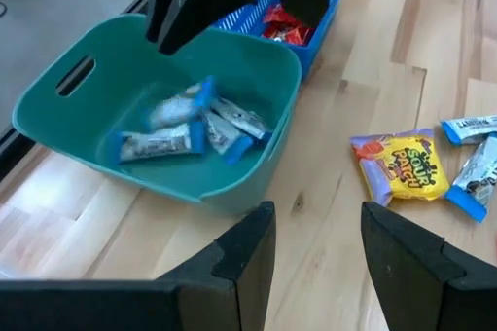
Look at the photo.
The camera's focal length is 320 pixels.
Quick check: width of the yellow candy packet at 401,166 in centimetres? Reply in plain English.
It's about 7.0 centimeters across.

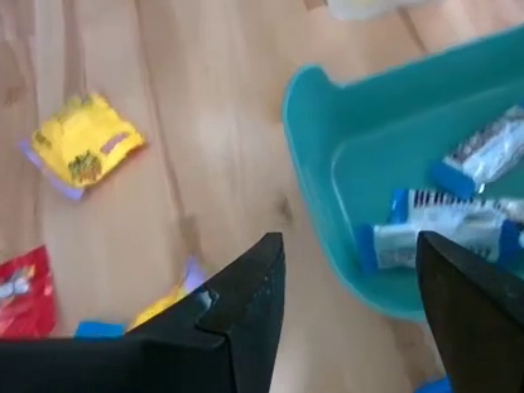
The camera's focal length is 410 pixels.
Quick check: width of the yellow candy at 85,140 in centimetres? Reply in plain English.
It's about 6.3 centimeters across.

